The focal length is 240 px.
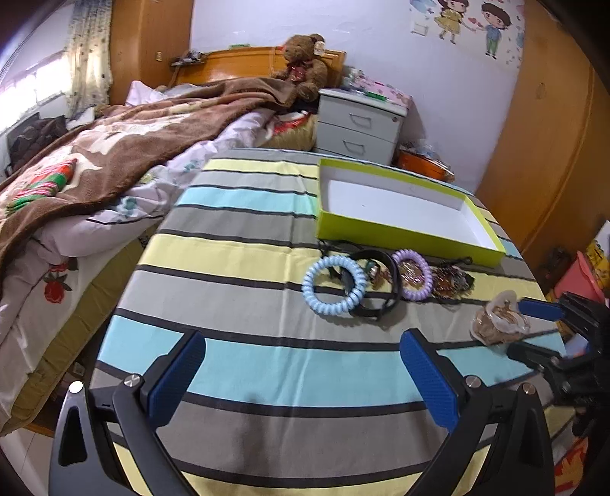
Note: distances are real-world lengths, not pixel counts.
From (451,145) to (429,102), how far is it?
303 mm

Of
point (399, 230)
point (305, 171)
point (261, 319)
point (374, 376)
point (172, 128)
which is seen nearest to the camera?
point (374, 376)

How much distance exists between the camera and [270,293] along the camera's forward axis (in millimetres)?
194

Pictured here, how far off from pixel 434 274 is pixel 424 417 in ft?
0.492

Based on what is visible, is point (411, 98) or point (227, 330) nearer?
point (227, 330)

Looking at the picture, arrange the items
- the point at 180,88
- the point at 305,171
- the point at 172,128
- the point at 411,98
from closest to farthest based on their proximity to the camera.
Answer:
the point at 305,171 < the point at 172,128 < the point at 411,98 < the point at 180,88

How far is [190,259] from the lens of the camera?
0.207 meters

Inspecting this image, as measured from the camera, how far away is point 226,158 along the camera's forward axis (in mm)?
371

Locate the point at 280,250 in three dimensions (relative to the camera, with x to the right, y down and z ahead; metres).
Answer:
(-0.021, -0.012, 0.230)

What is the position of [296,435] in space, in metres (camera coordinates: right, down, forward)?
(-0.003, 0.110, 0.120)

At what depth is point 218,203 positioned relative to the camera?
0.897 ft

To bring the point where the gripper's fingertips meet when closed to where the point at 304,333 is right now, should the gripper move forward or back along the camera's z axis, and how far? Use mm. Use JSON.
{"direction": "forward", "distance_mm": 43}

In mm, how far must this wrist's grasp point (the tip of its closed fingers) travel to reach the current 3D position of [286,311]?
55

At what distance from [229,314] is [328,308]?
7.8 centimetres

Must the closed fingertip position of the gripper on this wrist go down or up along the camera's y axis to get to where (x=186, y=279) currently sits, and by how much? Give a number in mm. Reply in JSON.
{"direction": "up", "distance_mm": 20}

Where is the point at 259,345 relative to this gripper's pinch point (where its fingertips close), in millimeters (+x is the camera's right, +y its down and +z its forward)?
(-31, 26, 31)

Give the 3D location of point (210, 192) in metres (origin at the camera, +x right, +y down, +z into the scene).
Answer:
(-0.122, -0.094, 0.289)

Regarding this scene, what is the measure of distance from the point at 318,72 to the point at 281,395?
4.248 ft

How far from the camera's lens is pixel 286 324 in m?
0.176

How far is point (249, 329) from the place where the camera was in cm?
16.9

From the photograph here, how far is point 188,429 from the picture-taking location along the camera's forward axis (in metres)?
0.109

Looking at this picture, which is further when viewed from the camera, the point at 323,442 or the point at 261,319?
the point at 261,319

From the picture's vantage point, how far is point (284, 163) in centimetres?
36.9

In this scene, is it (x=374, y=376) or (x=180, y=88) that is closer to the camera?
(x=374, y=376)

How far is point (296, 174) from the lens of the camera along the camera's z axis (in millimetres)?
345

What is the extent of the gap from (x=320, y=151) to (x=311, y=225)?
96.7 cm
